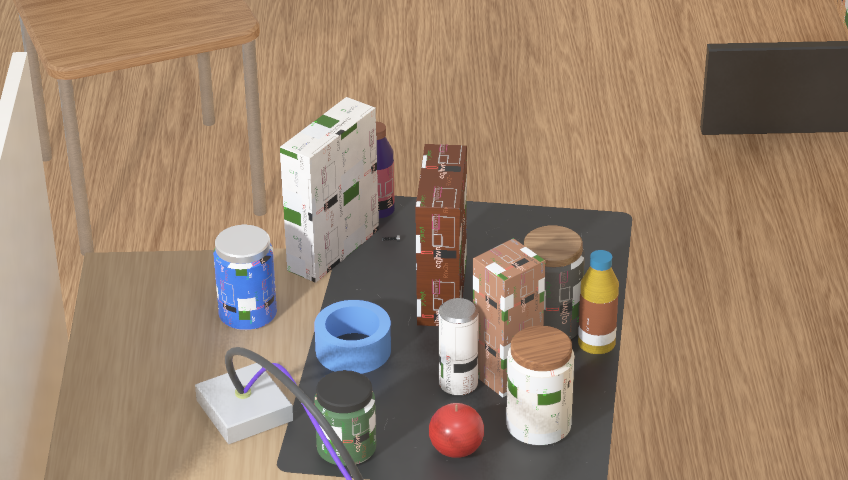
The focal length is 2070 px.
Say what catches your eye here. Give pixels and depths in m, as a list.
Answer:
- can (458, 346): 2.763 m

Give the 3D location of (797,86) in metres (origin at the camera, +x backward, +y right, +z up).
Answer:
(-4.597, 0.830, 0.341)

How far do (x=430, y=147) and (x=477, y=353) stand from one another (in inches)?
12.76

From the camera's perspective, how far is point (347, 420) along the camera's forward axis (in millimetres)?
2654

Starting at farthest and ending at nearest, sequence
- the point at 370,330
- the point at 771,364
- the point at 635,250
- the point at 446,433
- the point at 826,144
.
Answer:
the point at 826,144, the point at 635,250, the point at 771,364, the point at 370,330, the point at 446,433

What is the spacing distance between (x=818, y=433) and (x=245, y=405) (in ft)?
4.843

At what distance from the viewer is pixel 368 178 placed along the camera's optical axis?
3.051 meters

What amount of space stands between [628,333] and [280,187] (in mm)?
885

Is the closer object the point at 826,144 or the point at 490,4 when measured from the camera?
the point at 826,144

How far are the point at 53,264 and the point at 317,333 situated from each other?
18.62 inches

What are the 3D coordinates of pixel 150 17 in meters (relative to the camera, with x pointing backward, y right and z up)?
(-4.207, -0.557, 0.453)

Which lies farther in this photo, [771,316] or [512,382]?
[771,316]

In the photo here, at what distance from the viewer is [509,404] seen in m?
2.724

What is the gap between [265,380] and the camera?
280.0cm

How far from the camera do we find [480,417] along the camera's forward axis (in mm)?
2709

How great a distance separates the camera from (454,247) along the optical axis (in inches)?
112.43

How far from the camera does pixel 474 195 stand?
4490 millimetres

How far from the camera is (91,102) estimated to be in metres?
4.805
